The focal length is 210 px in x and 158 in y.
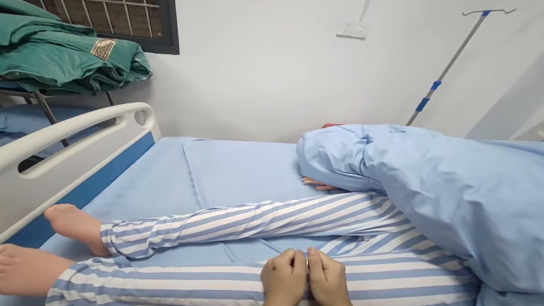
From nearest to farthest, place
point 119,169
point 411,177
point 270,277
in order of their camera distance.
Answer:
point 270,277 < point 411,177 < point 119,169

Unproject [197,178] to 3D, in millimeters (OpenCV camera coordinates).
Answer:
(-266, 122, 733)

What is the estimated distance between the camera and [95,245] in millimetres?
419

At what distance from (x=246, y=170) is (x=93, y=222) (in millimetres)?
482

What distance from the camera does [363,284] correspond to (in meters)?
0.397

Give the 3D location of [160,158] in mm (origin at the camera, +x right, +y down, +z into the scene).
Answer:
(-460, 32, 836)

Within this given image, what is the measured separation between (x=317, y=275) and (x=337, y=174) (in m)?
0.406

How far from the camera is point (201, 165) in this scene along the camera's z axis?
81.0 cm

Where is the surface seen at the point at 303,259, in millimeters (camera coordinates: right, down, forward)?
(53, 237, 358)

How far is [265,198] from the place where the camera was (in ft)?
2.195

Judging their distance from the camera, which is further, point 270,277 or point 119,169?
point 119,169

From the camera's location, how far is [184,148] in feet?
3.060

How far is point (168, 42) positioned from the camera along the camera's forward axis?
112.1 cm

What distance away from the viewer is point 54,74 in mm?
697

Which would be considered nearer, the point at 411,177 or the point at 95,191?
the point at 411,177

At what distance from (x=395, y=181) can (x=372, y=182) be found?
12.4 cm

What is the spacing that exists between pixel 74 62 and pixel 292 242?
118.4 centimetres

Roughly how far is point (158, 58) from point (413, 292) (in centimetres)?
160.9

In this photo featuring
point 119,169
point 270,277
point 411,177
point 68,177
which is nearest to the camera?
point 270,277

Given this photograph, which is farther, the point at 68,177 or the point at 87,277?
the point at 68,177

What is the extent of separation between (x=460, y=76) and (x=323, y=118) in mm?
778

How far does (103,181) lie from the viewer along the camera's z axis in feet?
2.089

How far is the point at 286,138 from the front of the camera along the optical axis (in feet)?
4.577
